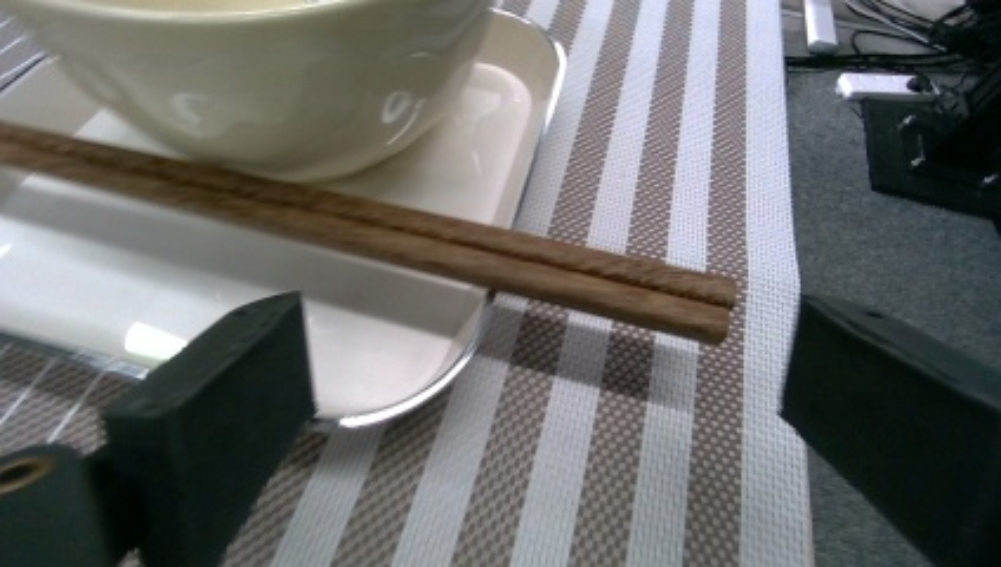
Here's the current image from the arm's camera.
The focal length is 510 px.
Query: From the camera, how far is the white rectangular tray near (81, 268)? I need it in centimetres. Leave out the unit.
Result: 13
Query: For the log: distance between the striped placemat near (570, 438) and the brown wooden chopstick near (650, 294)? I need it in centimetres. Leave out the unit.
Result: 4
